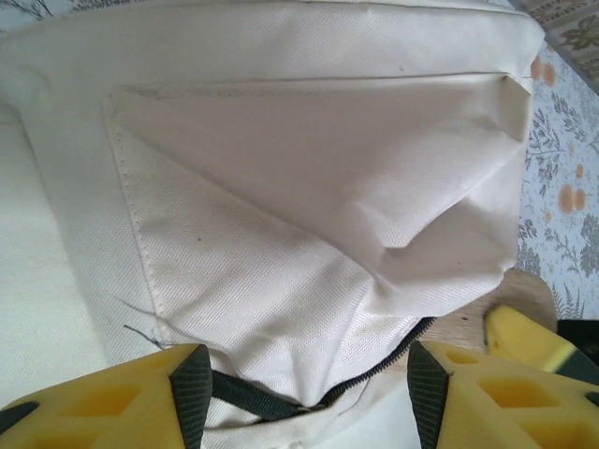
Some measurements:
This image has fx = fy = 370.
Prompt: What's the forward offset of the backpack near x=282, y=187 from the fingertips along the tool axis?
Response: About 7 cm

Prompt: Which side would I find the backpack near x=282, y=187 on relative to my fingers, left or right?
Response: Left

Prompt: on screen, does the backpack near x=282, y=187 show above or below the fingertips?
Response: Above

